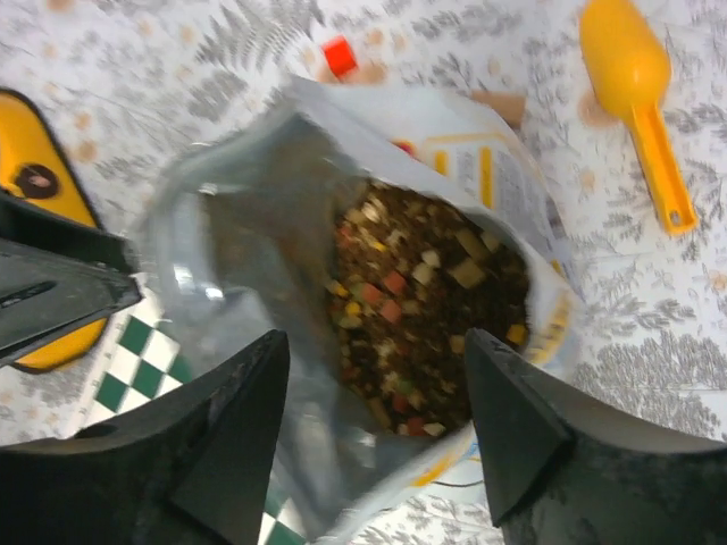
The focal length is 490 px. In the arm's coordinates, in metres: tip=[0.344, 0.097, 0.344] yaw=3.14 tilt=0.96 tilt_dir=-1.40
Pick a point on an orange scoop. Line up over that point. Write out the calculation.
Orange scoop: at (636, 91)
Where the gripper would land: (466, 318)
Gap right in the picture ≈ 0.151 m
Gap up in the picture ≈ 0.192 m
Picture right, in the arm's axes = (cos(yaw), sin(yaw)) = (cos(3.14), sin(3.14)) = (-1.000, 0.002)
Picture up, in the arm's axes = (-sin(yaw), cos(yaw)) = (-0.002, -1.000)
Move = gap right × picture right + gap up × picture up = 0.151 × (-1.000, 0.002) + 0.192 × (-0.002, -1.000) = (-0.151, -0.192) m
New position = tip + move = (0.344, 0.097) + (-0.151, -0.192) = (0.193, -0.095) m
Distance to move = √((-0.151)² + (-0.192)²) = 0.244 m
Lined up already (within 0.02 m)? 0.244 ≥ 0.02, so no
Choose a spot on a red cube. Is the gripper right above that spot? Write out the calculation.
Red cube: at (341, 55)
Where the gripper would land: (466, 318)
Gap right in the picture ≈ -0.114 m
Gap up in the picture ≈ 0.262 m
Picture right, in the arm's axes = (cos(yaw), sin(yaw)) = (cos(3.14), sin(3.14)) = (-1.000, 0.002)
Picture up, in the arm's axes = (-sin(yaw), cos(yaw)) = (-0.002, -1.000)
Move = gap right × picture right + gap up × picture up = -0.114 × (-1.000, 0.002) + 0.262 × (-0.002, -1.000) = (0.113, -0.262) m
New position = tip + move = (0.344, 0.097) + (0.113, -0.262) = (0.457, -0.165) m
Distance to move = √(0.113² + (-0.262)²) = 0.285 m
Lined up (within 0.02 m)? 0.285 ≥ 0.02, so no
